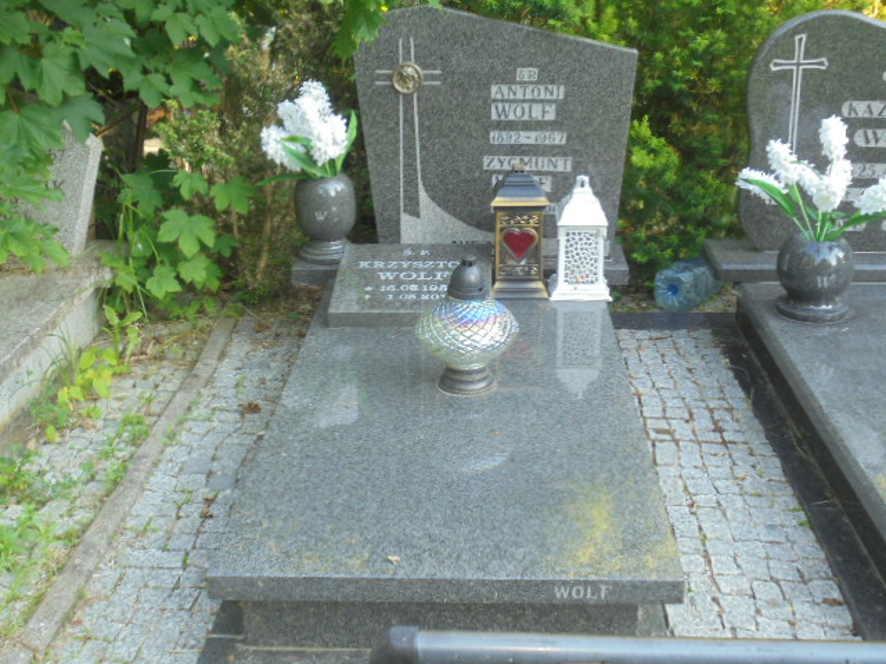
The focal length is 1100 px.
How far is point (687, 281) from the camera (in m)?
3.75
